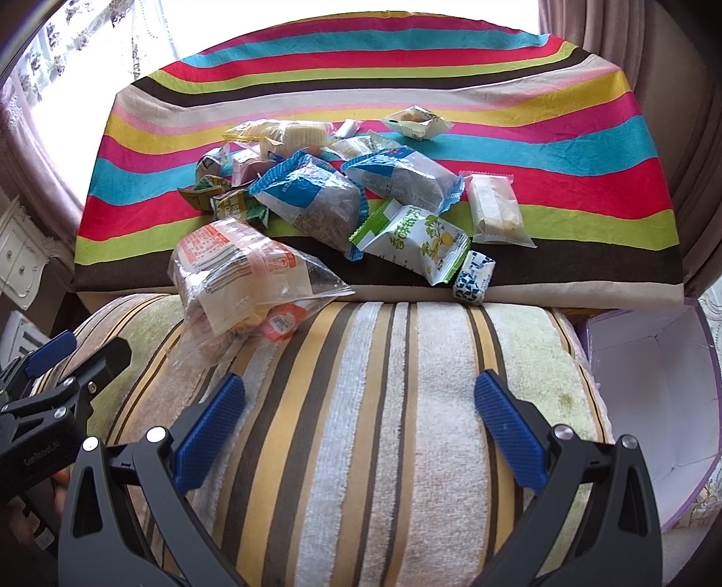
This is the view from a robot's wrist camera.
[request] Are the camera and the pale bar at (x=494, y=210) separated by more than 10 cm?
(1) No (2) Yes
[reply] (2)
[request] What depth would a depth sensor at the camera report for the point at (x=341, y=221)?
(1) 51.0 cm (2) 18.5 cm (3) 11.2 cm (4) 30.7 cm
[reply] (2)
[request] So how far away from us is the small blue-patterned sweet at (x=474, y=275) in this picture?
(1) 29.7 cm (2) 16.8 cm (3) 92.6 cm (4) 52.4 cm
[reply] (2)
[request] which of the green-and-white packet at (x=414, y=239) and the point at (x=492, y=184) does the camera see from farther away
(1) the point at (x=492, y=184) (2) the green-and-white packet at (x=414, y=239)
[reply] (1)
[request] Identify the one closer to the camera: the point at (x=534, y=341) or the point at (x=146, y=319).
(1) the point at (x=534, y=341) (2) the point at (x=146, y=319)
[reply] (1)
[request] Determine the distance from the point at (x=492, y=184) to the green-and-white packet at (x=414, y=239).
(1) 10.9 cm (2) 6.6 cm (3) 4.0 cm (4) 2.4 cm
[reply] (1)
